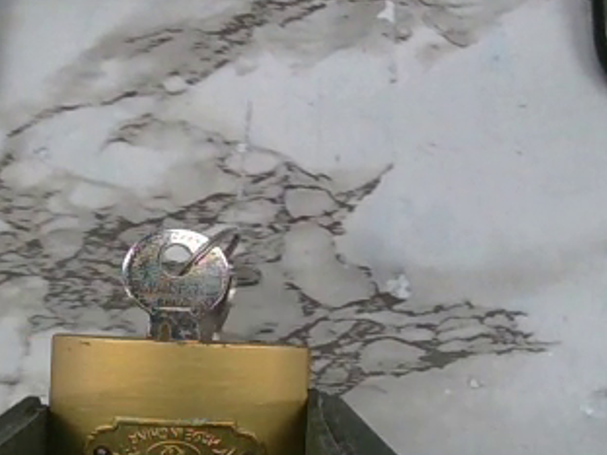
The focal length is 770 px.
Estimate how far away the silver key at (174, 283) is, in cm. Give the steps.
Real size ≈ 2.3 cm
Opposite edges: (123, 281), (233, 286)
Size in pixels = √((233 - 123)² + (286 - 281)²) = 110 px
Depth = focal length × real size / size in pixels = 770 × 2.3 / 110 = 16.1 cm
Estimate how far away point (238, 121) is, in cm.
20.0
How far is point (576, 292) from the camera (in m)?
0.184
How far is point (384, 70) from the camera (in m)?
0.200
